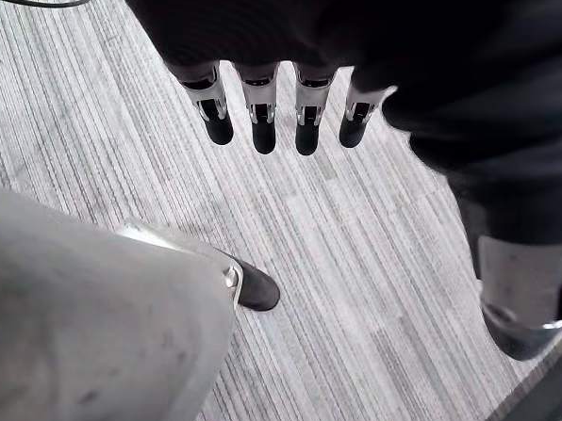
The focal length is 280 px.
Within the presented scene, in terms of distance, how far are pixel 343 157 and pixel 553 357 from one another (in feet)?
2.192

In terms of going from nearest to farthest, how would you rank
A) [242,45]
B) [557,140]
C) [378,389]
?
[557,140]
[242,45]
[378,389]

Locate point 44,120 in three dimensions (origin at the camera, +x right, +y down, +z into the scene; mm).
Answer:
(-400, -153, 518)

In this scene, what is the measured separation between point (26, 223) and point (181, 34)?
0.296 ft

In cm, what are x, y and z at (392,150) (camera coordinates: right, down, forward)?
(26.7, -14.3, 67.6)

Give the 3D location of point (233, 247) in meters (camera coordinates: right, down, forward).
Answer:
(-0.085, 0.068, 0.532)

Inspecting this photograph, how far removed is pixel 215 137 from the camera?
0.164 m

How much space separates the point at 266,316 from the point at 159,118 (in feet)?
1.381

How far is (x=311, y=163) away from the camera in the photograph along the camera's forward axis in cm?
61.6

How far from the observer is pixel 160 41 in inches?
3.24

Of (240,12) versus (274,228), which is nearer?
(240,12)

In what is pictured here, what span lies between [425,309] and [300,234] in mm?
307

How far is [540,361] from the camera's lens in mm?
613

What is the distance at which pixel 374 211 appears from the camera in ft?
2.027

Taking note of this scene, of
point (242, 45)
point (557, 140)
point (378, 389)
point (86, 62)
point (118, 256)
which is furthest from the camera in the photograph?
point (86, 62)

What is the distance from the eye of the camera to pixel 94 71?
563 millimetres

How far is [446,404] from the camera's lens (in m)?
0.534

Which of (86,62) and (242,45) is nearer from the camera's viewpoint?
(242,45)

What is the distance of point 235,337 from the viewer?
19.34 inches

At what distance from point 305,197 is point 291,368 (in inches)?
12.51

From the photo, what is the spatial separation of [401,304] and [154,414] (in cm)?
53.6

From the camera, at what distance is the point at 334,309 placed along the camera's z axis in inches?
21.26

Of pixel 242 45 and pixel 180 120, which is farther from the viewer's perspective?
pixel 180 120
